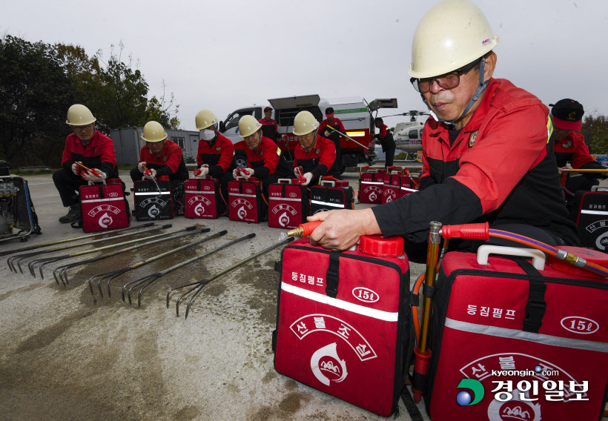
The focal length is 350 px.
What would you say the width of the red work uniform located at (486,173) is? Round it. 21 in
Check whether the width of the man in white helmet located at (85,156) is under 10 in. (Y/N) N
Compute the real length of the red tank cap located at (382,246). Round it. 5 in
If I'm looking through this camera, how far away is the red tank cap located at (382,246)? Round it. 36 in
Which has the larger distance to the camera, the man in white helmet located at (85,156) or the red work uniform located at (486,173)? the man in white helmet
